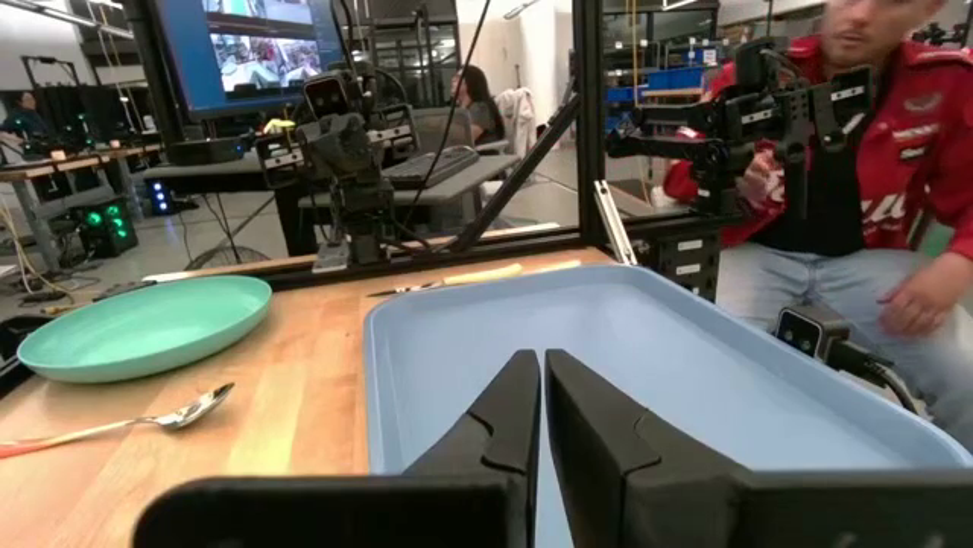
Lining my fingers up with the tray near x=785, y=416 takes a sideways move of 21.8 cm right.
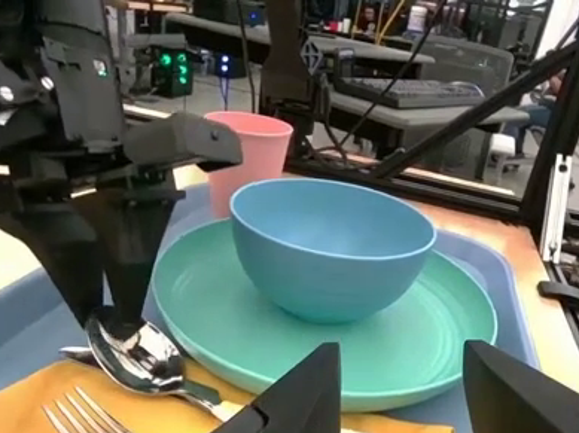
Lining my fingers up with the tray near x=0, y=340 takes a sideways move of 22.6 cm left.
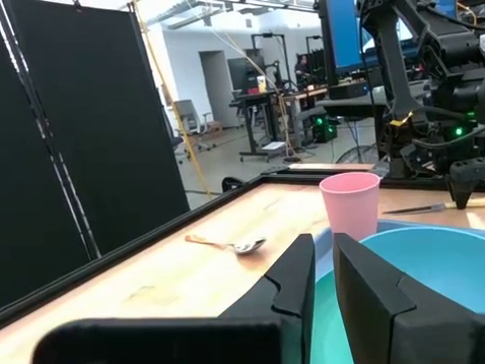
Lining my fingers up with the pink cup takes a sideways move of 8.2 cm right.
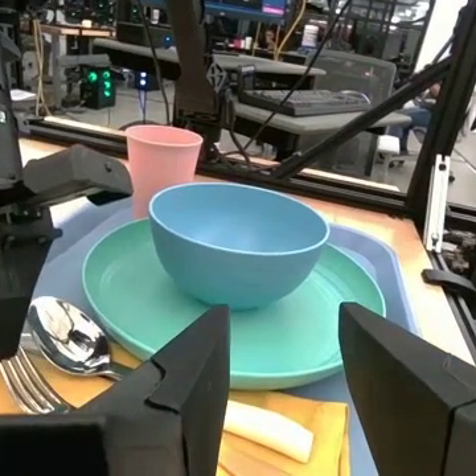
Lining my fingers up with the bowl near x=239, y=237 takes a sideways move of 1.3 cm left.
